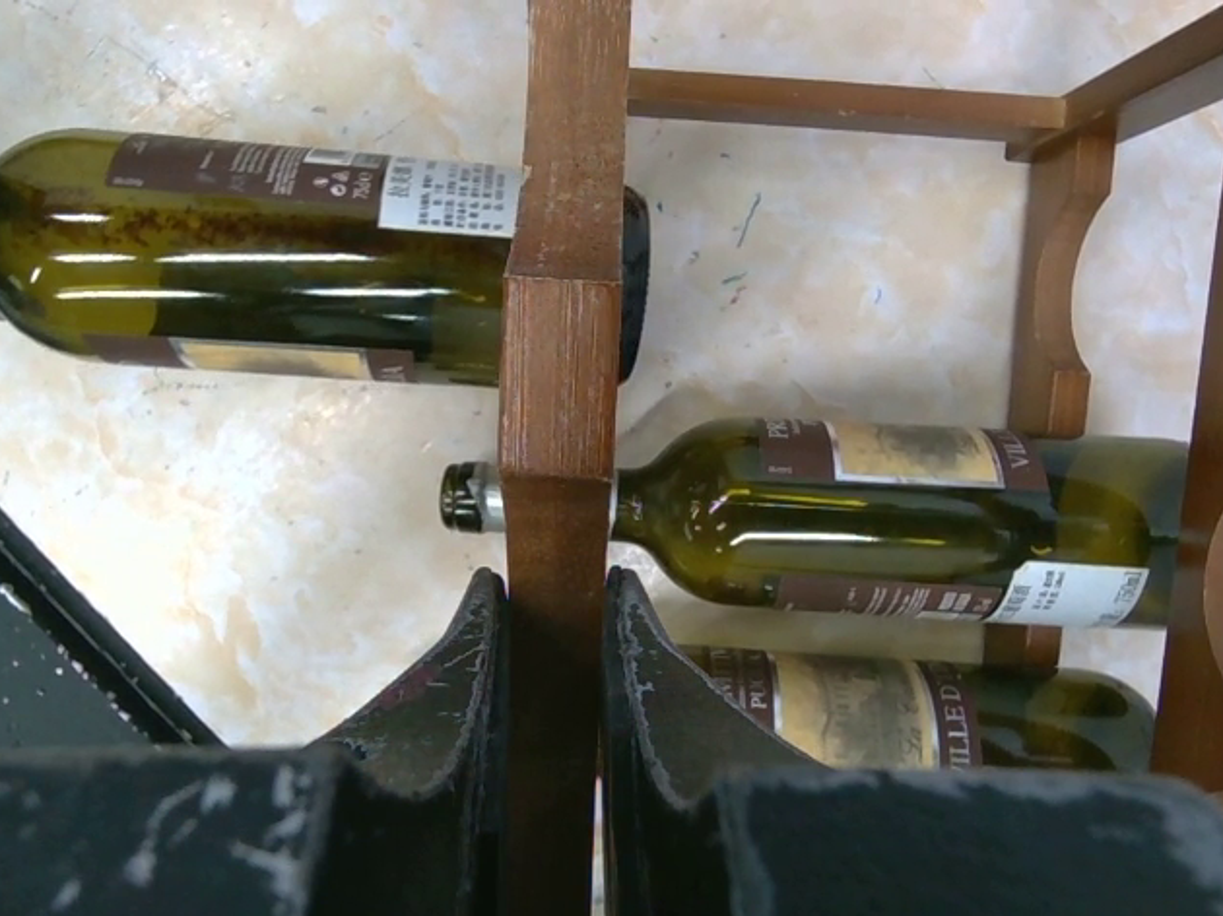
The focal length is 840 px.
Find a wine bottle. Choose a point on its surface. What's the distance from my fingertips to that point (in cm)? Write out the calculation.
Where the fingertips would meet: at (566, 587), depth: about 14.9 cm
Wine bottle: at (796, 515), depth: about 30.1 cm
Forward = object depth - fingertip depth = 30.1 - 14.9 = 15.2 cm
Right of the fingertips: about 7.8 cm
Down from the fingertips: about -0.5 cm
Straight-line distance = sqrt(forward^2 + right^2 + down^2) = sqrt(15.2^2 + 7.8^2 + (-0.5)^2) = 17.1 cm
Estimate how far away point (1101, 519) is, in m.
0.292
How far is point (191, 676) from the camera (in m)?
0.376
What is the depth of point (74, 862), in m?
0.032
